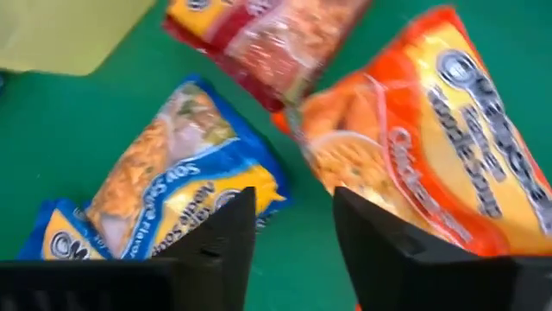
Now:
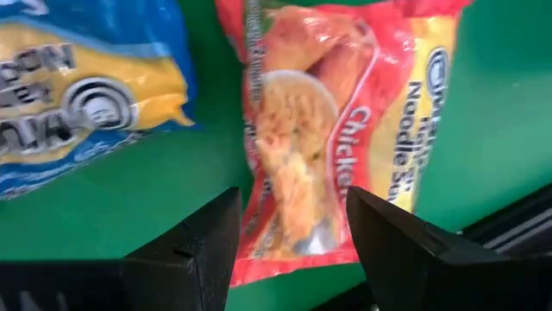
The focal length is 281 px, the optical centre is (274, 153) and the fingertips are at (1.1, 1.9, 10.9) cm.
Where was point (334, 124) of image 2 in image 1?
[382, 154]
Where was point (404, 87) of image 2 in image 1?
[425, 98]
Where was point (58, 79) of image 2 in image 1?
[210, 200]
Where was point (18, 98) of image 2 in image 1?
[198, 218]
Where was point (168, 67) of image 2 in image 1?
[258, 170]
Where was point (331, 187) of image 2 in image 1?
[413, 204]
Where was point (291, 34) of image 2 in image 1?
[316, 114]
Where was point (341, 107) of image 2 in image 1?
[377, 139]
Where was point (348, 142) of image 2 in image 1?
[406, 161]
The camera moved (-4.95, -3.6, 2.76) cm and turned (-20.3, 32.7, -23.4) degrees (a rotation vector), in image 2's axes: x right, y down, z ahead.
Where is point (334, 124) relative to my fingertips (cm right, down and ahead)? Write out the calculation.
In image 1: (382, 154)
Lens distortion: small
With the camera's turn undone = (382, 154) rotated by (20.3, -32.7, 23.4) degrees = (232, 63)
Parallax in x = 232 − 334 = -102 px
Pixels from centre = 232 − 274 = -42 px
Depth = (focal length × move right − pixels from centre × move ahead) ÷ parallax = (281 × (-4.95) − (-42) × 2.76) ÷ (-102) = (-1390.95 − (-115.92)) ÷ (-102) = -1275.03 ÷ (-102) = 12.5 cm
Right of the camera = (x − centre x) × depth ÷ focal length = (334 − 274) × 12.5 ÷ 281 = 2.7 cm
Down from the camera = (y − centre y) × depth ÷ focal length = (124 − 153) × 12.5 ÷ 281 = -1.3 cm
From the fingertips = (right, down, depth) − fingertips = (2.7, -1.3, 12.5) − (1.1, 1.9, 10.9) = (1.6, -3.2, 1.6) cm
Between the fingers? no
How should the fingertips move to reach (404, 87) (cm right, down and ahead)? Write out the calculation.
In image 1: (425, 98)
Lens distortion: small
With the camera's turn undone = (425, 98) rotated by (20.3, -32.7, 23.4) degrees = (289, 33)
Parallax in x = 289 − 404 = -115 px
Pixels from centre = 289 − 274 = 15 px
Depth = (focal length × move right − pixels from centre × move ahead) ÷ parallax = (281 × (-4.95) − 15 × 2.76) ÷ (-115) = (-1390.95 − 41.4) ÷ (-115) = -1432.35 ÷ (-115) = 12.5 cm
Right of the camera = (x − centre x) × depth ÷ focal length = (404 − 274) × 12.5 ÷ 281 = 5.8 cm
Down from the camera = (y − centre y) × depth ÷ focal length = (87 − 153) × 12.5 ÷ 281 = -2.9 cm
From the fingertips = (right, down, depth) − fingertips = (5.8, -2.9, 12.5) − (1.1, 1.9, 10.9) = (4.7, -4.8, 1.6) cm
Between the fingers? no
